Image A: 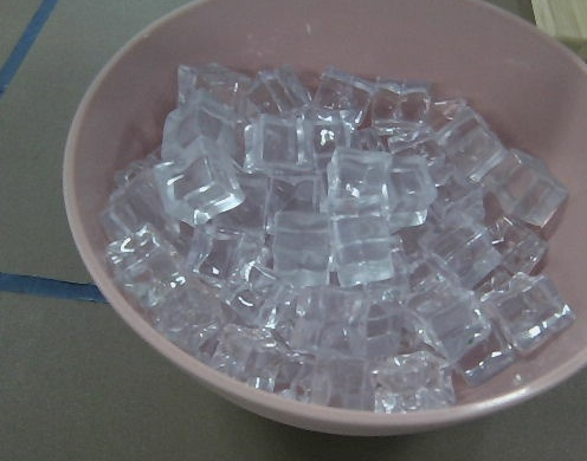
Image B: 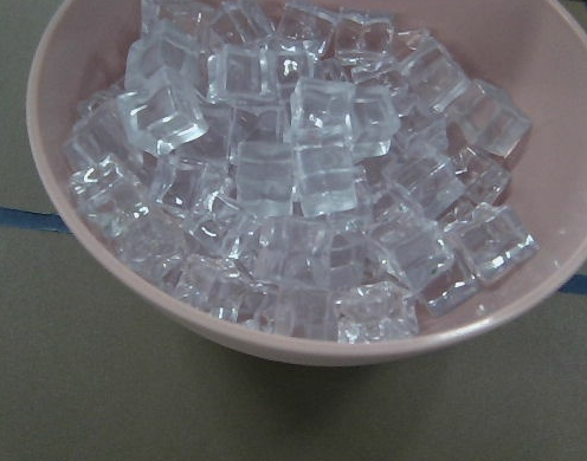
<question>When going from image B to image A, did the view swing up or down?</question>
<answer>Up.</answer>
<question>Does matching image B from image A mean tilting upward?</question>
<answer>No.</answer>
